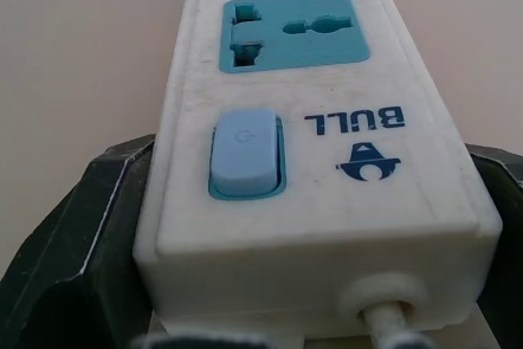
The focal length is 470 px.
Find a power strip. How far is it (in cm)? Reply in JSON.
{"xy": [316, 195], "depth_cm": 7.0}
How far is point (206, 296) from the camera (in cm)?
7.0
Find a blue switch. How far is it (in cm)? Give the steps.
Location: (245, 172)
Opposite edges: (212, 153), (278, 153)
Size in pixels = 278 - 212 = 66 px
Real size: about 1.0 cm
Depth = focal length * real size / size in pixels = 470 * 1.0 / 66 = 7.1 cm
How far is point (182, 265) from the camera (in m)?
0.066
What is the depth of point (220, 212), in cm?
6.9
